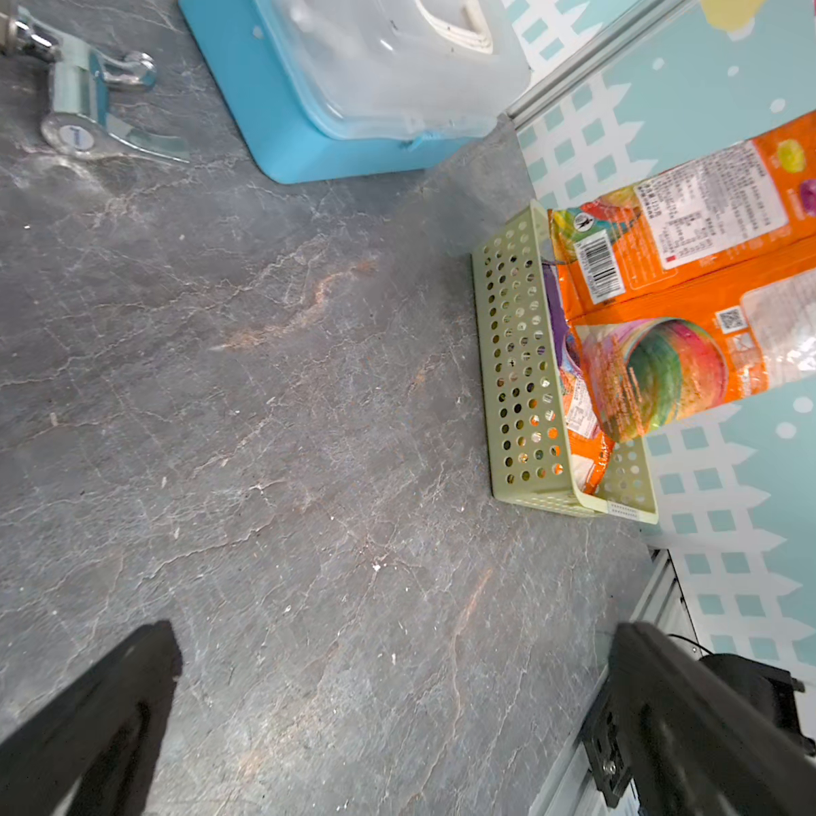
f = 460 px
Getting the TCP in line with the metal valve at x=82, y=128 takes 149 mm to the left and 96 mm up.
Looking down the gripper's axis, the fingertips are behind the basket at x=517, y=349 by 346 mm.
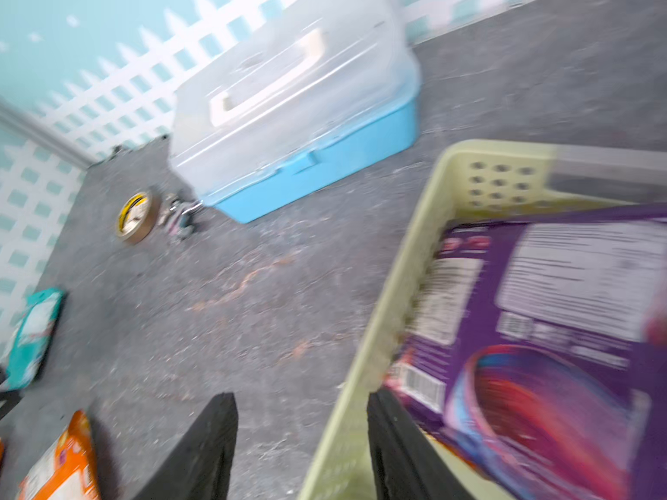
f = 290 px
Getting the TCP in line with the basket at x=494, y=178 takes 141 mm to the right and 36 mm up.
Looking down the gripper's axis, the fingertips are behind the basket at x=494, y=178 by 154 mm.
